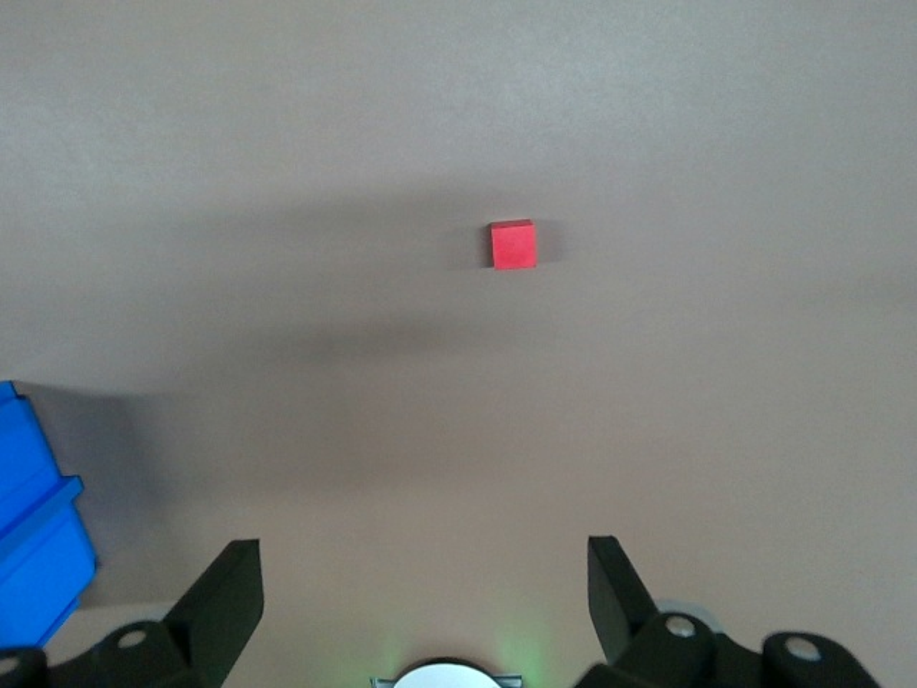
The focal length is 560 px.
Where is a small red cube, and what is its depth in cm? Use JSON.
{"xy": [513, 237], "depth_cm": 45.9}
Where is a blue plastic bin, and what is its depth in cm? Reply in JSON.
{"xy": [46, 548], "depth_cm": 55.5}
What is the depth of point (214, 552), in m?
0.621
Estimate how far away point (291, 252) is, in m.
0.500
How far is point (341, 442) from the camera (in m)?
0.567
